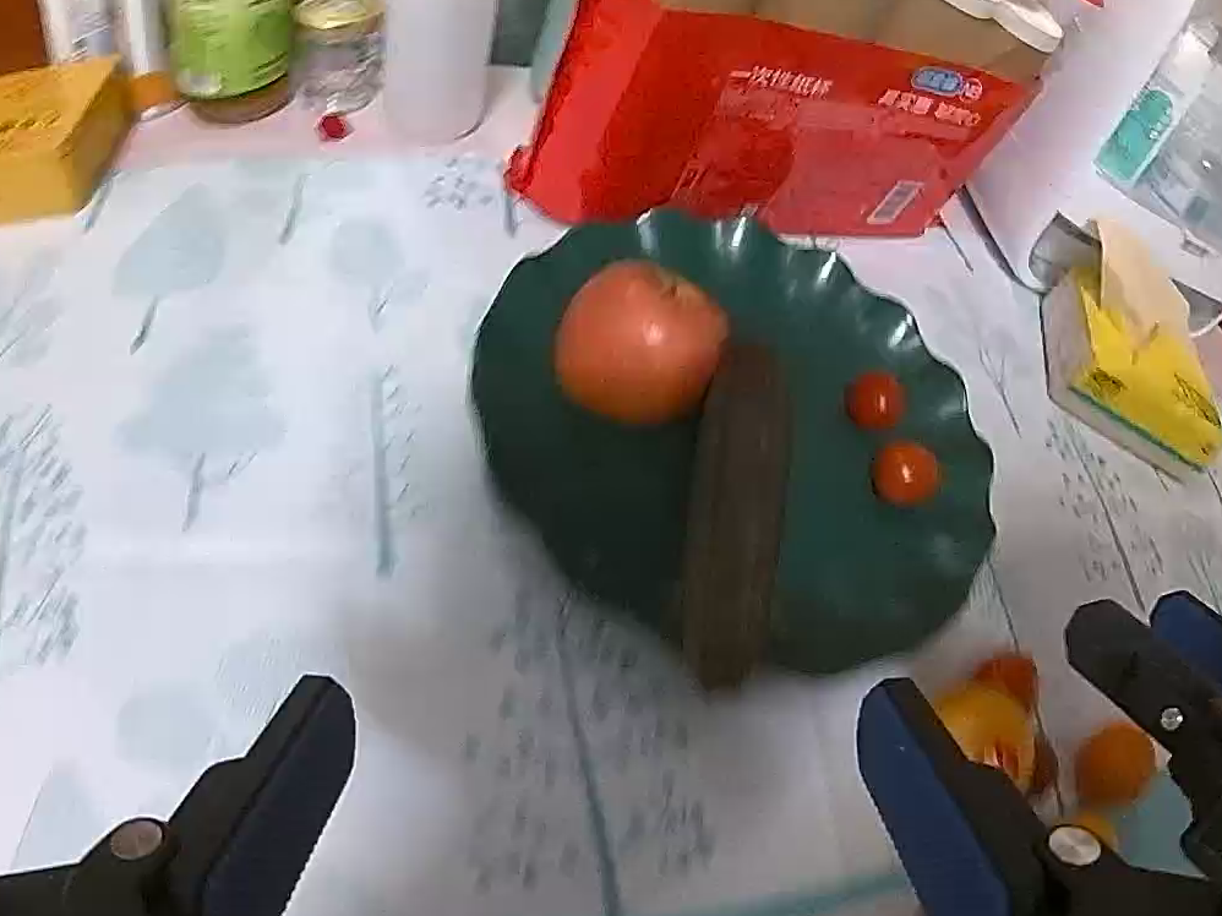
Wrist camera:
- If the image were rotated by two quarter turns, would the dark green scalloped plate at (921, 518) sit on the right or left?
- left
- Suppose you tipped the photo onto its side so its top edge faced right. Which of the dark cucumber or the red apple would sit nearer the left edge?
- the dark cucumber
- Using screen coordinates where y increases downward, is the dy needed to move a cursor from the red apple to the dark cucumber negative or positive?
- positive
